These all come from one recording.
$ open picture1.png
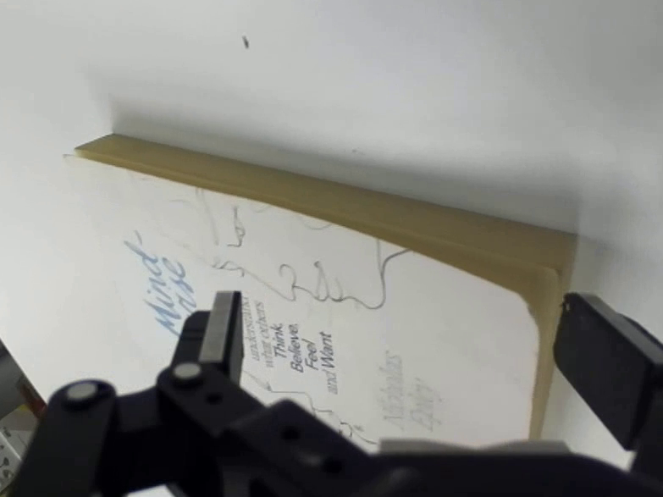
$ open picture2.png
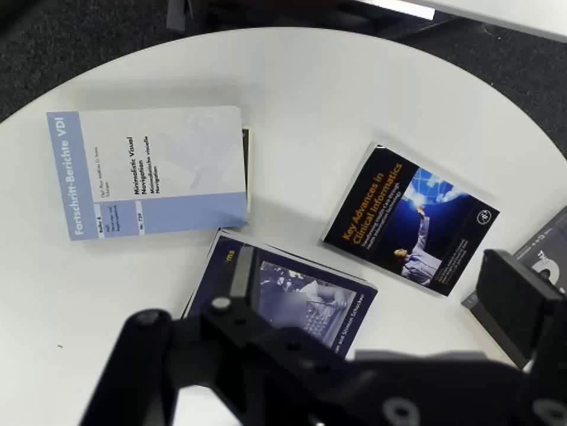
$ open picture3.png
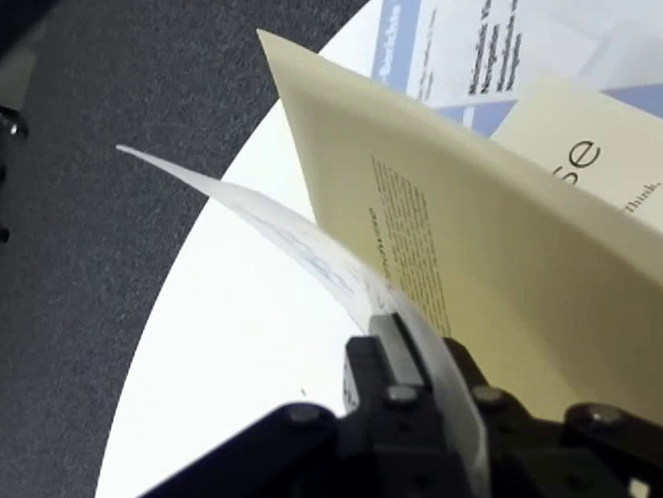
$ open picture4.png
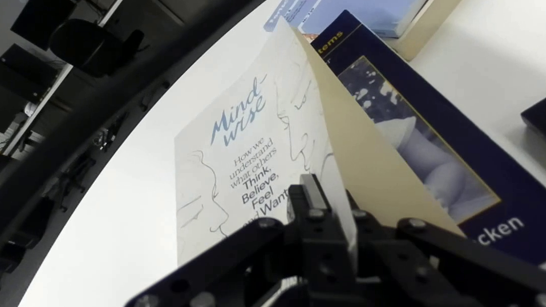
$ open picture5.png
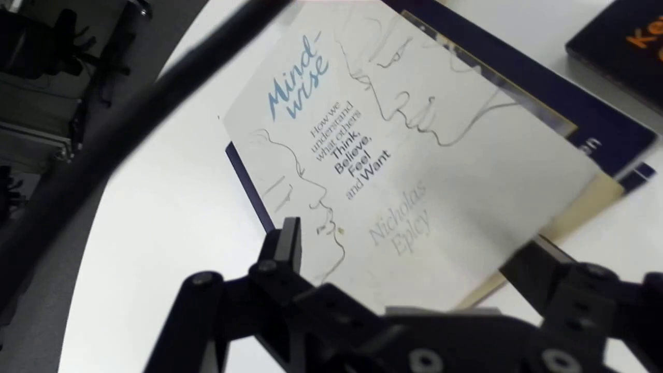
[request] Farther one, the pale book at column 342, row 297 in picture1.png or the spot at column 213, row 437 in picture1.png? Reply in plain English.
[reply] Given the pale book at column 342, row 297 in picture1.png and the spot at column 213, row 437 in picture1.png, the farther one from the lens is the pale book at column 342, row 297 in picture1.png.
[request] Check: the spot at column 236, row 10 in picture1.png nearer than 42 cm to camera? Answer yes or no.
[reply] Yes.
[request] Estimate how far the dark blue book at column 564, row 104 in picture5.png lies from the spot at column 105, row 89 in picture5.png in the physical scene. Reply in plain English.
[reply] The spot at column 105, row 89 in picture5.png and the dark blue book at column 564, row 104 in picture5.png are 366.2 cm apart.
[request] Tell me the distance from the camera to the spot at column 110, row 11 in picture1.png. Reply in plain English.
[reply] The camera is separated from the spot at column 110, row 11 in picture1.png by 25.8 cm.
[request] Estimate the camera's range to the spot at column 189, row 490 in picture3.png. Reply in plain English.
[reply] The range from the camera to the spot at column 189, row 490 in picture3.png is 9.7 cm.
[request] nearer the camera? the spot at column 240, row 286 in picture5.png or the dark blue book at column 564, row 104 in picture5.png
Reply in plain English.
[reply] Of the spot at column 240, row 286 in picture5.png and the dark blue book at column 564, row 104 in picture5.png, the shallower in depth is the spot at column 240, row 286 in picture5.png.
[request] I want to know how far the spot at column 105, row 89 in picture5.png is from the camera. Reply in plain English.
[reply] The spot at column 105, row 89 in picture5.png sits 310.1 cm from the camera.
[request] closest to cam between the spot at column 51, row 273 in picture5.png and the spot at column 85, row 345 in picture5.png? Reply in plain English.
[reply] Of the spot at column 51, row 273 in picture5.png and the spot at column 85, row 345 in picture5.png, the camera is closer to the spot at column 85, row 345 in picture5.png.
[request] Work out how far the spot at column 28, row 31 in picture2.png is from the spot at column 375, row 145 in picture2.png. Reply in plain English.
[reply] The distance separating the spot at column 28, row 31 in picture2.png and the spot at column 375, row 145 in picture2.png is roughly 115.3 cm.
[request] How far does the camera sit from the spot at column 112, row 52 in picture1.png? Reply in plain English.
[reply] From the lens, the spot at column 112, row 52 in picture1.png is about 27.1 cm away.
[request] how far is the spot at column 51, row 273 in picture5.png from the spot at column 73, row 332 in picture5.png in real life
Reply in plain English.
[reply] The actual distance between the spot at column 73, row 332 in picture5.png and the spot at column 51, row 273 in picture5.png is close to 317.2 cm.
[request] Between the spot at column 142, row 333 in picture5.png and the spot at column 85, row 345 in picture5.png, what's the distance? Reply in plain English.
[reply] The distance from the spot at column 142, row 333 in picture5.png to the spot at column 85, row 345 in picture5.png is 18.6 cm.
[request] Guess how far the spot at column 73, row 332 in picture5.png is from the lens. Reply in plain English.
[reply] The distance from the camera to the spot at column 73, row 332 in picture5.png is 61.5 cm.
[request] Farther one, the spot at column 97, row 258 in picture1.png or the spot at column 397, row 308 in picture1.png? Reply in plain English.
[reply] Of the spot at column 97, row 258 in picture1.png and the spot at column 397, row 308 in picture1.png, the camera is farther from the spot at column 97, row 258 in picture1.png.
